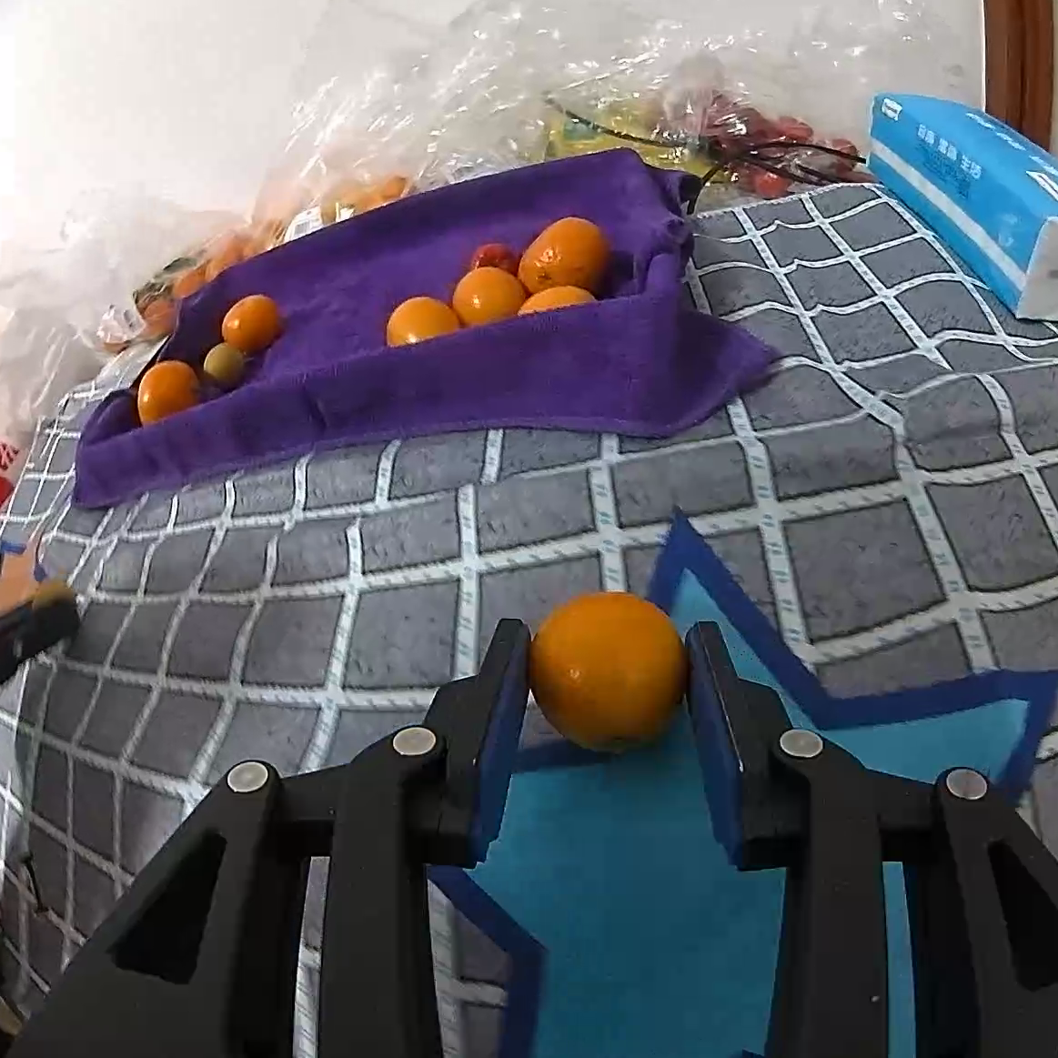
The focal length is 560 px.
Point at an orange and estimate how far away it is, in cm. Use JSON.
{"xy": [609, 661], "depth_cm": 10.4}
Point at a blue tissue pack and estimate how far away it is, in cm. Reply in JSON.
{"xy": [1029, 226], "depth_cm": 15.8}
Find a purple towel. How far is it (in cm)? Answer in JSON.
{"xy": [634, 361], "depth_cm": 17.6}
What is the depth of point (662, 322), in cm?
17.5
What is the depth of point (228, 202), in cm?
42.9
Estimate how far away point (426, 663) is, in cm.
14.3
